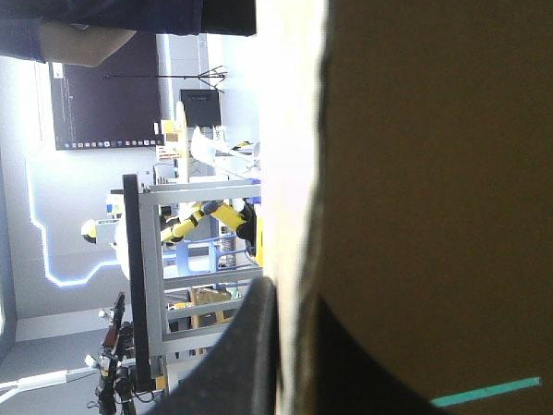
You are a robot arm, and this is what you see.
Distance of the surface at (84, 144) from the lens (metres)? 4.29 meters, roughly.
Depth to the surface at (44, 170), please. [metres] 4.34 meters or so.
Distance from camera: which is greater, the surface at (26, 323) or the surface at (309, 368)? It would be the surface at (26, 323).
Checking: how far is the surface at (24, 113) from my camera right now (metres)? Roughly 4.22 meters.
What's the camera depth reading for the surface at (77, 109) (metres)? Estimated at 4.23 meters.
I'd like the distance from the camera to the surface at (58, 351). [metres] 4.35 meters or so.
